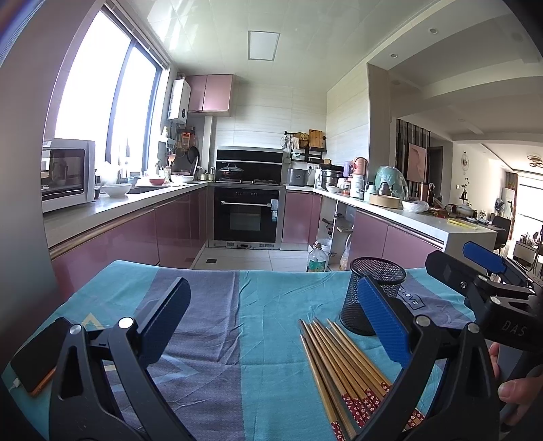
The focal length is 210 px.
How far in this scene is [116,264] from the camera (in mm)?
351

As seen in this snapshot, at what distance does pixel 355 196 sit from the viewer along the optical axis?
1.755 meters

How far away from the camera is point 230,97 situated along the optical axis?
91.17 inches

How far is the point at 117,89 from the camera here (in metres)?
1.088

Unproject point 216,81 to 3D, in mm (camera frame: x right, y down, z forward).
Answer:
(-745, -1800, 2234)

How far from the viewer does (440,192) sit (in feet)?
10.797

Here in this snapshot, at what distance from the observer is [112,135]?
3.945ft

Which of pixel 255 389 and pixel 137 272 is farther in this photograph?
pixel 137 272

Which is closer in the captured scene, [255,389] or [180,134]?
[255,389]

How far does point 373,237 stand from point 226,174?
180.6 cm

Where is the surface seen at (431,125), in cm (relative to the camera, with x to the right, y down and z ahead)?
(295.8, -175.5, 277.9)

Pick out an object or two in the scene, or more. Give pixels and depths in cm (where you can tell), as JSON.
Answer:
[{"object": "empty black mesh cup", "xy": [380, 271]}, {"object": "phone", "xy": [37, 356]}, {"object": "blue striped tablecloth", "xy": [237, 322], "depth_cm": 26.9}]

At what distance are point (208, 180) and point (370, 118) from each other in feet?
6.412

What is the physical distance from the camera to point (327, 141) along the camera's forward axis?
2.749m

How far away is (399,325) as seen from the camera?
0.065 metres

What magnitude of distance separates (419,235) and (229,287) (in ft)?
2.711

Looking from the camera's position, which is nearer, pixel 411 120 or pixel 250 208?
pixel 250 208

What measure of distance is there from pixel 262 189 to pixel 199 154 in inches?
42.46
